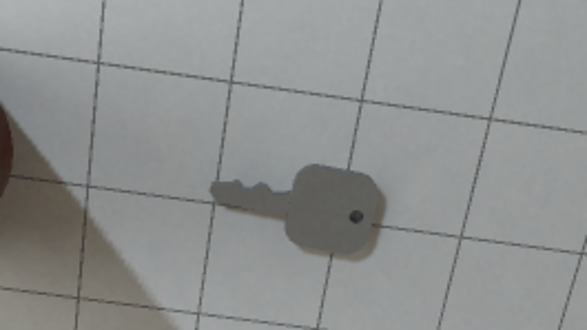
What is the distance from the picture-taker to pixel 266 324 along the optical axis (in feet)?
0.944

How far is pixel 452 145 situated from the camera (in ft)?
0.887

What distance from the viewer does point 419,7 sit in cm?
25.7

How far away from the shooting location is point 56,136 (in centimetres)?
26.6

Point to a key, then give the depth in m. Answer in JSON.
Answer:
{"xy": [313, 207], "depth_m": 0.272}
